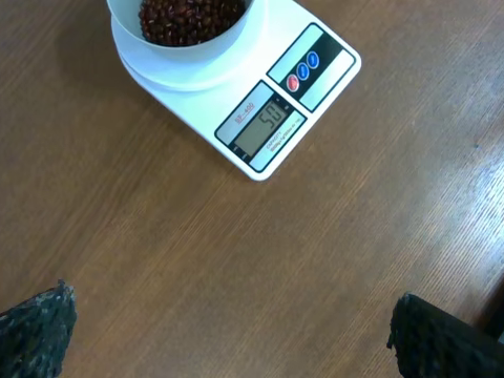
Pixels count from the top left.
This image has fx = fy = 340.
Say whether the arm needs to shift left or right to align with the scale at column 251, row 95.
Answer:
right
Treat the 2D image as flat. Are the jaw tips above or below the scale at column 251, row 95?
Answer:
below
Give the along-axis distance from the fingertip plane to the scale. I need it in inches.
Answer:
9.7 inches
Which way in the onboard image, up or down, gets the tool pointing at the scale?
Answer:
up
